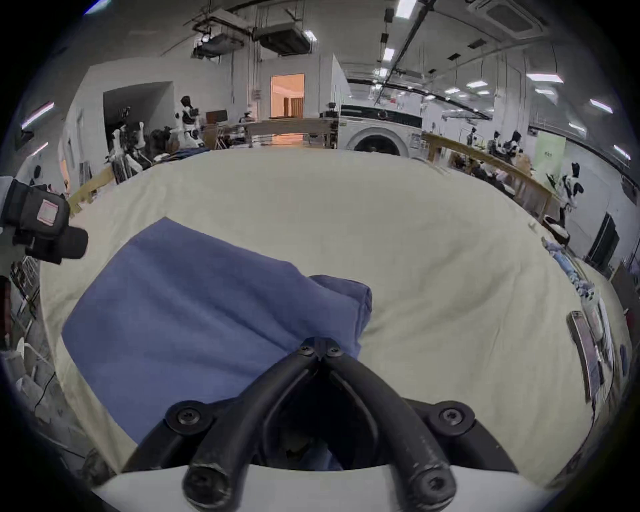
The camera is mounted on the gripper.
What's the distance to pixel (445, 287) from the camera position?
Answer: The depth is 163 mm.
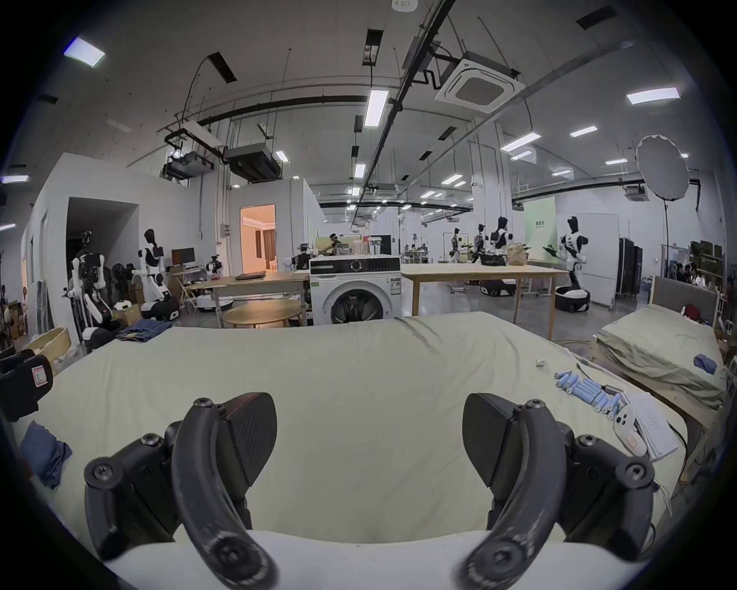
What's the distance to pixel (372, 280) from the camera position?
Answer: The depth is 1383 mm.
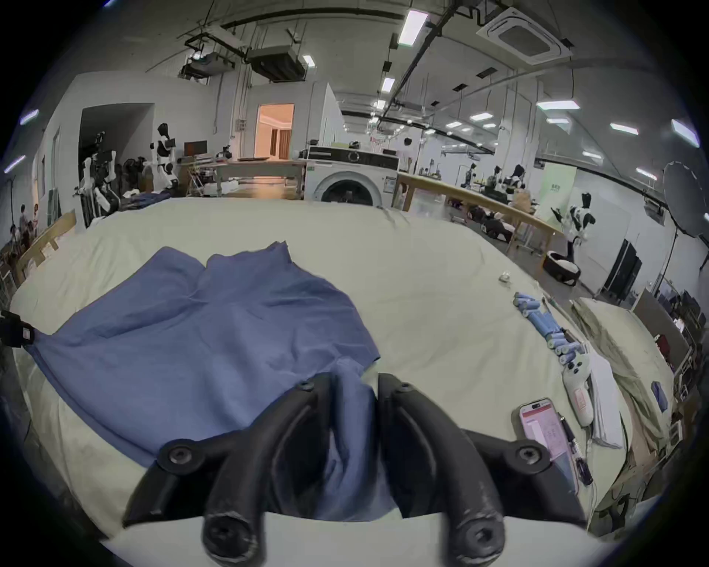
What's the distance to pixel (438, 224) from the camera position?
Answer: The depth is 840 mm.
